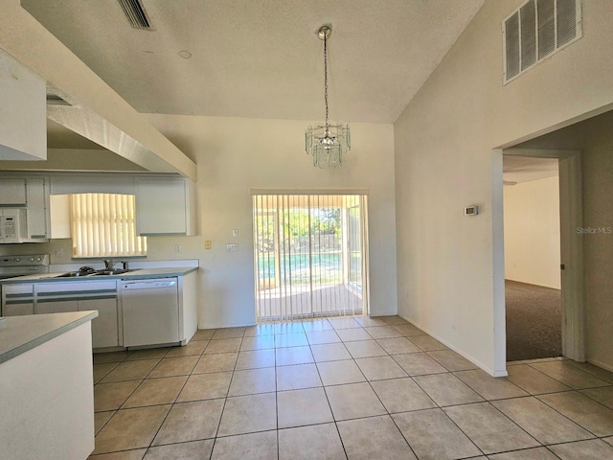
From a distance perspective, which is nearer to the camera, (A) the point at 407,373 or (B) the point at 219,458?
(B) the point at 219,458

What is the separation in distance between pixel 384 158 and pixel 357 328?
2.71 m

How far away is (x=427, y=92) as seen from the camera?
3.34 metres

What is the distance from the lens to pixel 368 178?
418 cm

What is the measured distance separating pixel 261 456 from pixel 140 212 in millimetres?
3134

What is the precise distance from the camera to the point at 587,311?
2719mm

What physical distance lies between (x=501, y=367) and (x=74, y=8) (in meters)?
5.13

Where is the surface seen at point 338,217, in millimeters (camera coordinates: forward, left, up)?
(4199, -525, 212)

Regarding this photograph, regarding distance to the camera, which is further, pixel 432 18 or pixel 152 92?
pixel 152 92

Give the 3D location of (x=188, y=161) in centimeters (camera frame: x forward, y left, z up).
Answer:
(344, 158, 92)

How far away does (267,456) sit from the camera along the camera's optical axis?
1632 mm

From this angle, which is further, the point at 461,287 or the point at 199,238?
the point at 199,238

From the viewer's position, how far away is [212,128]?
12.6 ft

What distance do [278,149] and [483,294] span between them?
3223 mm

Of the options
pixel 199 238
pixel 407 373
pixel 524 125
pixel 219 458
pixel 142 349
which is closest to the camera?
pixel 219 458

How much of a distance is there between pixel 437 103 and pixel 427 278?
7.32 ft

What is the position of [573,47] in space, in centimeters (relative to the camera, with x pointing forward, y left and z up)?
(175, -182, 124)

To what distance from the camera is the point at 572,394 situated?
218 cm

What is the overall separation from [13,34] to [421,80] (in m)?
3.72

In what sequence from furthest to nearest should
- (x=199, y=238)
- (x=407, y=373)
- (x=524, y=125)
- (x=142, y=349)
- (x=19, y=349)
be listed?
(x=199, y=238), (x=142, y=349), (x=407, y=373), (x=524, y=125), (x=19, y=349)

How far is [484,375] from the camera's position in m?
2.49

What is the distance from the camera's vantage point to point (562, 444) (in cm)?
168

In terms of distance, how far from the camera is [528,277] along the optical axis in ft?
21.9
